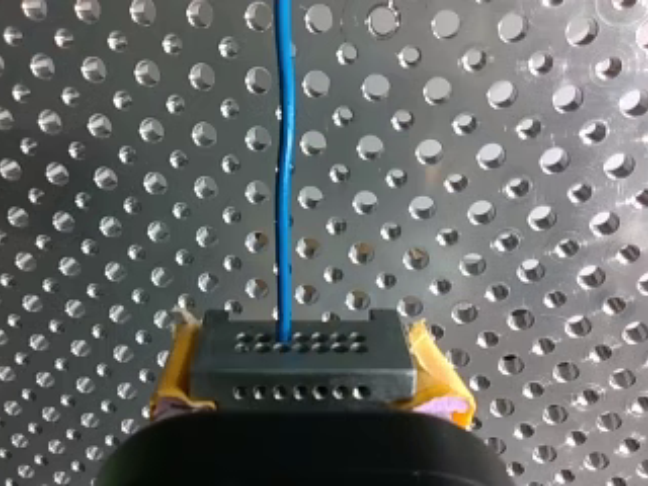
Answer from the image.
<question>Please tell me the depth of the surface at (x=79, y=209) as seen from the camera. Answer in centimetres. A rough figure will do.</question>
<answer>24cm</answer>
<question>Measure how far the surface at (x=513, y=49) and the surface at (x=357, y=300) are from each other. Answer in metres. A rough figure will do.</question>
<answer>0.10m</answer>
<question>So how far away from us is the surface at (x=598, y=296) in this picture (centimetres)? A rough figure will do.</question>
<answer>22cm</answer>
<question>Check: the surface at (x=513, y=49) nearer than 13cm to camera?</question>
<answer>No</answer>
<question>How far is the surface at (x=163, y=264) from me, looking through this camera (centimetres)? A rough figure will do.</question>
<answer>24cm</answer>
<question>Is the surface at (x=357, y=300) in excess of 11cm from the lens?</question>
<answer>Yes</answer>
